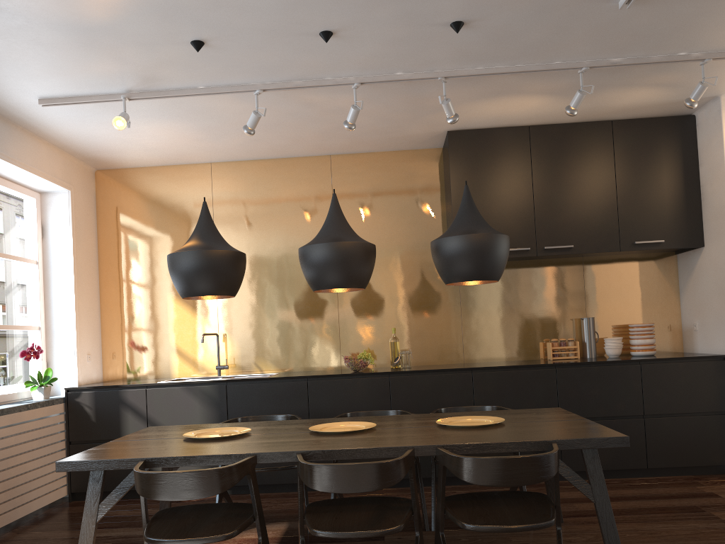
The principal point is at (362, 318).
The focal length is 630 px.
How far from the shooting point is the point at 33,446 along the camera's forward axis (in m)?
4.45

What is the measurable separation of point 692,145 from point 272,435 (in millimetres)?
4028

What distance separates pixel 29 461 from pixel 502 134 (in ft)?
14.2

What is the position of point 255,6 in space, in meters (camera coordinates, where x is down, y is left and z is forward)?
(-1.52, 0.52, 3.04)

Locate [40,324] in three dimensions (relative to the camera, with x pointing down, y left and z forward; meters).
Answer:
(0.05, 2.60, 5.06)

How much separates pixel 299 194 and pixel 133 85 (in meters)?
1.91

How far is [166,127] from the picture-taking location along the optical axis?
464 cm

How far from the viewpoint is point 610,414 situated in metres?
4.69

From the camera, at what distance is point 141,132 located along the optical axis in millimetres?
4732

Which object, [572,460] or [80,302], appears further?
[80,302]

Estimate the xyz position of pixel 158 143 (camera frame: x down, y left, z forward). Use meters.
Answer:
(-1.40, 1.63, 5.00)

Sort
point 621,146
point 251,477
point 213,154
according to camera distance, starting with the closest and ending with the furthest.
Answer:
point 251,477
point 621,146
point 213,154

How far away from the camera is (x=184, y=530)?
2605mm

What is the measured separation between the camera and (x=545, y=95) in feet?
14.5

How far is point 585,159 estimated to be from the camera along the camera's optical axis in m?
4.98

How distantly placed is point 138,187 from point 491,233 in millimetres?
3731

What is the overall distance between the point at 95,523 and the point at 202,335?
2.55 metres

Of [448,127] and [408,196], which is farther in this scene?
[408,196]

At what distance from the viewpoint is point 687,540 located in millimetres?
3306

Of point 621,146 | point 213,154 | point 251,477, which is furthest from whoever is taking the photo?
point 213,154

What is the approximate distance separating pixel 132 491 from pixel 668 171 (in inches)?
193

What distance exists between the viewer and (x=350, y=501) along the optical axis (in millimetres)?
2862
